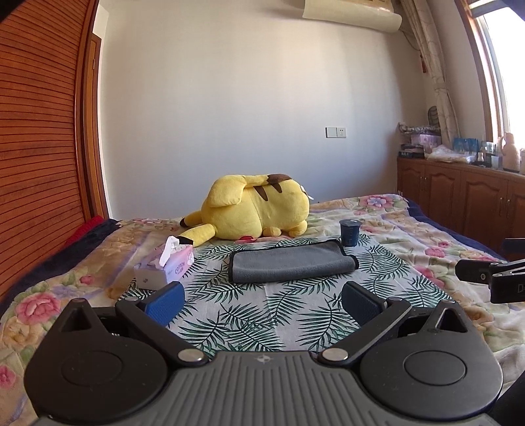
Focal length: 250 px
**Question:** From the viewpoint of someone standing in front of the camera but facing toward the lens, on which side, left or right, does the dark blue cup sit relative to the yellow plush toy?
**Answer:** Left.

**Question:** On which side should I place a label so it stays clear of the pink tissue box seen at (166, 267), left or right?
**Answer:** Right.

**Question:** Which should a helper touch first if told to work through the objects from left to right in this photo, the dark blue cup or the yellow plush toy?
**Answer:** The yellow plush toy.

